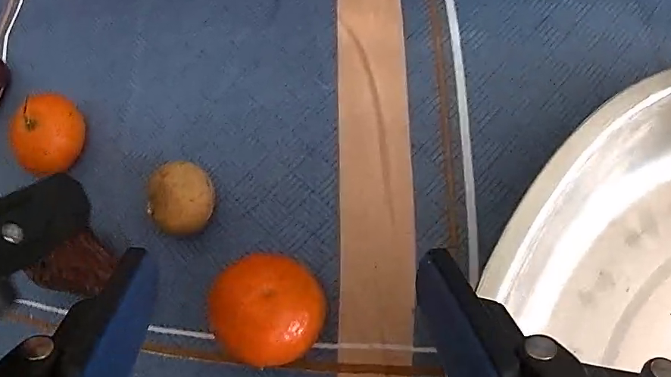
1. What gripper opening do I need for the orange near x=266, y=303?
About 0.035m.
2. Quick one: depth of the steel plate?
About 0.130m.
